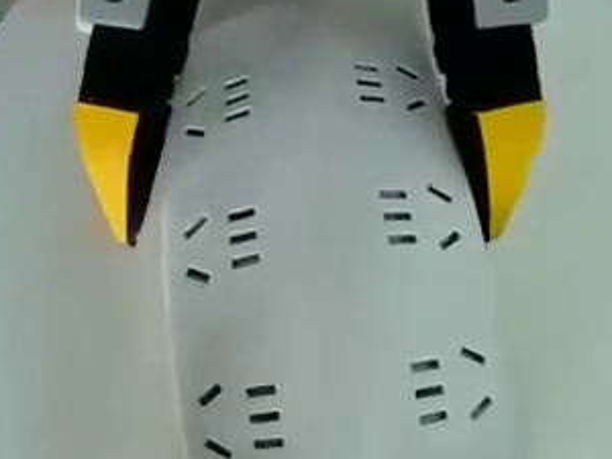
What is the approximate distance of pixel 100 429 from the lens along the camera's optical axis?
121 mm

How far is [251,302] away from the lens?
107mm

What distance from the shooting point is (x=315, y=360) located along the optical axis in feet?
0.326

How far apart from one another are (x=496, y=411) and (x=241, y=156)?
0.325ft

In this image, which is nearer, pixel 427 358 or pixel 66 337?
pixel 427 358

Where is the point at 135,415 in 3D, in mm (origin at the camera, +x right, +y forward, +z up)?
(-57, 123, -57)

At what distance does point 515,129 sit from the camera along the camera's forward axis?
0.353 feet

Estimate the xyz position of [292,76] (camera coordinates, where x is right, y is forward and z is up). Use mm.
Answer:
(-5, 128, 48)

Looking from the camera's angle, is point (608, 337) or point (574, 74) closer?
point (608, 337)

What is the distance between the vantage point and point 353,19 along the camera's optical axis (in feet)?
0.460

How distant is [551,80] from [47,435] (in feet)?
0.807

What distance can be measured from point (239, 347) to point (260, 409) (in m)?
0.016

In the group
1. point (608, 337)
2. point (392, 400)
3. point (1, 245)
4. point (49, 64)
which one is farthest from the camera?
point (49, 64)

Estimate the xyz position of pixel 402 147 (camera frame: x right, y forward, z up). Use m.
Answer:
(0.027, 0.122, 0.024)

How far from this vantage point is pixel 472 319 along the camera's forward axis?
0.106m

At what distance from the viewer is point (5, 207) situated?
155 mm

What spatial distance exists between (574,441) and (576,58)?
0.171 metres

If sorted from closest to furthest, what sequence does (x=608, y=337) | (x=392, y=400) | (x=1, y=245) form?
(x=392, y=400) < (x=608, y=337) < (x=1, y=245)

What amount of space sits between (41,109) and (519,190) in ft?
0.660

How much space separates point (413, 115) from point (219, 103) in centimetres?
5.9

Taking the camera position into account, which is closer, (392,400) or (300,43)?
(392,400)

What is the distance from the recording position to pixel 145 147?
0.396 ft

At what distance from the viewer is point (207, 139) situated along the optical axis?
0.126 meters
